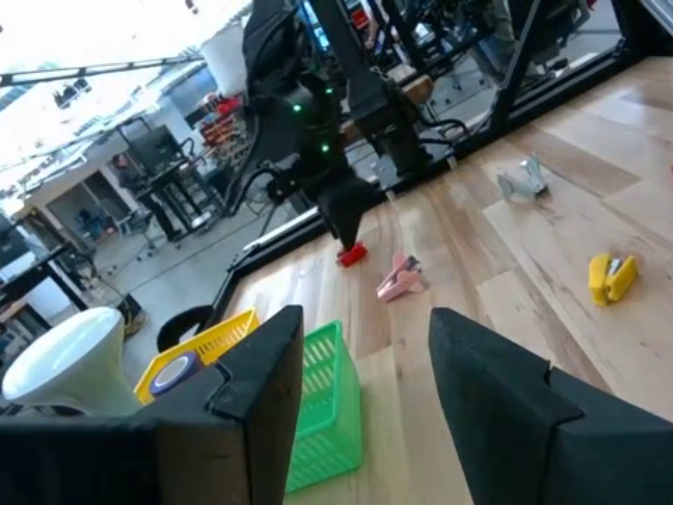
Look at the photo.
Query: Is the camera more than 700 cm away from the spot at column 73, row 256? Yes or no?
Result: no
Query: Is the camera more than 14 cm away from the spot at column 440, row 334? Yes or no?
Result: no
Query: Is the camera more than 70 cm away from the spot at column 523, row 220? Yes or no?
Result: no
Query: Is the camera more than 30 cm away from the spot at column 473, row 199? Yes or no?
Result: yes
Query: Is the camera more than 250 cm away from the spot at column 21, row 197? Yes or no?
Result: yes
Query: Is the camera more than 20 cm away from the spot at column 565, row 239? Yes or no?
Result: yes
